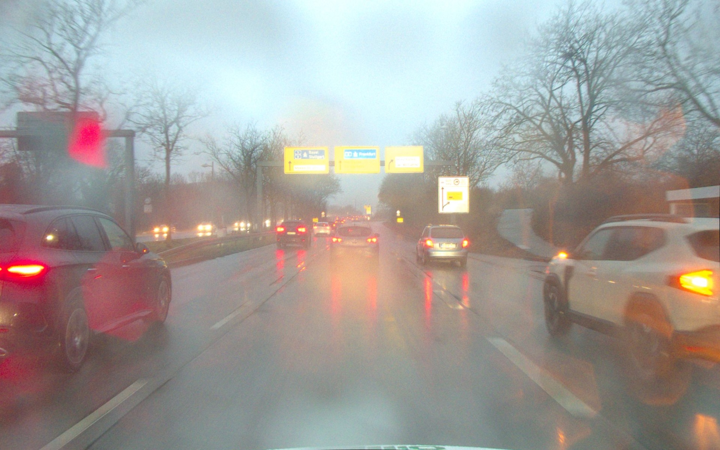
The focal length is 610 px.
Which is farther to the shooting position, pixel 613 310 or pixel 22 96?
pixel 22 96

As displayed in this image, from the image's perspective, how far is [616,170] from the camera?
32.1 meters

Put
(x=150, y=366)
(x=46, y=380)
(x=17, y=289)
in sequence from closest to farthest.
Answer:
(x=17, y=289)
(x=46, y=380)
(x=150, y=366)

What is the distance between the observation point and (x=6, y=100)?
740 inches

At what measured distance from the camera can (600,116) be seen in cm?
3093

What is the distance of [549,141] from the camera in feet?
99.0

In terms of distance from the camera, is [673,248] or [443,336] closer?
[673,248]

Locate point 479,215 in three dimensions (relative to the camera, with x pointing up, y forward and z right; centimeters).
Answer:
(48, 4746, 888)

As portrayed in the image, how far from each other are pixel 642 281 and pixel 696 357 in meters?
1.15

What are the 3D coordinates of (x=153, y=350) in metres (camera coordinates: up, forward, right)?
(-1.54, 7.60, -2.67)

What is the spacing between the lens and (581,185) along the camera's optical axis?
3340 cm

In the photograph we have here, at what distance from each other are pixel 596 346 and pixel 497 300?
133ft

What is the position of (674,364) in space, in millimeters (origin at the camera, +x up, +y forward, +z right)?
(-1175, 5216, 2653)

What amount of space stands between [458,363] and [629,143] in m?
21.4

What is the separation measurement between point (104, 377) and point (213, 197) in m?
41.3

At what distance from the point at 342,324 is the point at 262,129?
51.5 feet

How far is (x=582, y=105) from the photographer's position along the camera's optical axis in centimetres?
2635

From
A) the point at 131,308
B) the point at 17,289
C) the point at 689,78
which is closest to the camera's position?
the point at 17,289

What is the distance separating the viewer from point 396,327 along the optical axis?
47.3 metres

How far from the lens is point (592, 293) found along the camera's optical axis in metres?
7.38

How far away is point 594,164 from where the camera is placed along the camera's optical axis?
1297 inches

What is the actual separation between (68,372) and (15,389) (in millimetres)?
981

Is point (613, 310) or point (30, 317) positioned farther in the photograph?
point (613, 310)
